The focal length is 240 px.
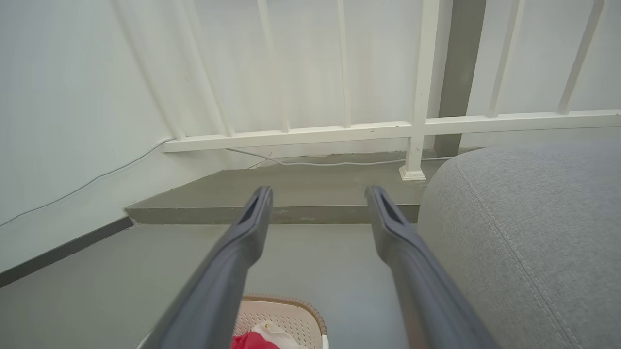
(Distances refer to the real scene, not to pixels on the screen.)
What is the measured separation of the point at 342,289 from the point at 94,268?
0.762 meters

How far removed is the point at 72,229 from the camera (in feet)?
2.493

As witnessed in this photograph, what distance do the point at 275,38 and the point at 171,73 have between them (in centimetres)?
37.0

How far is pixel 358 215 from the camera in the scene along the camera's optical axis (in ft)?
2.331

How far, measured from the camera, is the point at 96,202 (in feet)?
2.550

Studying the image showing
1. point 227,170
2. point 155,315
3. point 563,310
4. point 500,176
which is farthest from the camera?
point 227,170

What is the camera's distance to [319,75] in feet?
2.871

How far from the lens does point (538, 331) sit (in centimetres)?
18.5

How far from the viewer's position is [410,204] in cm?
67.1

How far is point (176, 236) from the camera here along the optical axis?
787 mm

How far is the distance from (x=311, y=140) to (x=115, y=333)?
0.697m

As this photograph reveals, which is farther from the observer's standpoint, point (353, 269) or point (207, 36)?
point (207, 36)

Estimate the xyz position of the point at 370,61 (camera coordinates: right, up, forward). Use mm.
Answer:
(210, 393, 833)

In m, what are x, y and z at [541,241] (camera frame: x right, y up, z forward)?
(0.227, -0.068, 0.227)

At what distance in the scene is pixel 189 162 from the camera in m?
0.920

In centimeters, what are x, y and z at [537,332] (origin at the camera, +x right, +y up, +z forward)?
(18.7, -13.2, 18.5)

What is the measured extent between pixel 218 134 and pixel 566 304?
91.5 cm

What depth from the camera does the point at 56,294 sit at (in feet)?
2.091

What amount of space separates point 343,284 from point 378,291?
0.264ft

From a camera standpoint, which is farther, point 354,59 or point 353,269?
point 354,59

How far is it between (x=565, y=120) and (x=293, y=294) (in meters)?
0.845

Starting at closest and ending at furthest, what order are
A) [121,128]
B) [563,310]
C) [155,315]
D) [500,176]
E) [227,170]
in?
1. [563,310]
2. [500,176]
3. [155,315]
4. [121,128]
5. [227,170]

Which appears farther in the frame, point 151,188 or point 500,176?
point 151,188
